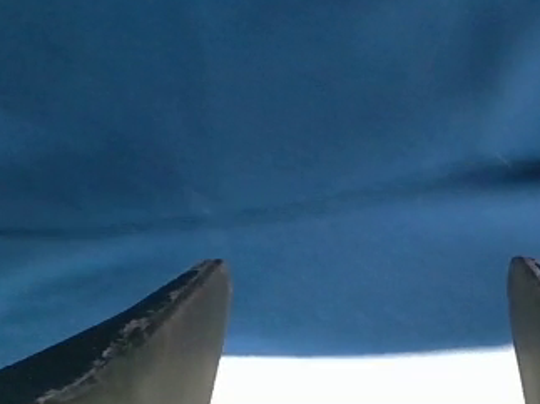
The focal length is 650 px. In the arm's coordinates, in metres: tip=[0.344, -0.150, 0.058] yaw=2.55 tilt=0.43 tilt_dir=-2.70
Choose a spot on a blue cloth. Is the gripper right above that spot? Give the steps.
Blue cloth: at (358, 45)
Going straight down, the gripper lands at: (332, 198)
Offset right in the image ≈ 0.007 m
Offset up in the image ≈ 0.042 m
Image right, in the arm's axes = (cos(yaw), sin(yaw)) = (cos(2.55), sin(2.55)) = (-0.830, 0.558)
Image up, in the arm's axes = (-sin(yaw), cos(yaw)) = (-0.558, -0.830)
Move = offset right × image right + offset up × image up = 0.007 × (-0.830, 0.558) + 0.042 × (-0.558, -0.830) = (-0.029, -0.031) m
Target = tip + move = (0.344, -0.150) + (-0.029, -0.031) = (0.315, -0.181) m
Length of the move = √((-0.029)² + (-0.031)²) = 0.042 m
Lined up (within 0.02 m)? 0.042 ≥ 0.02, so no
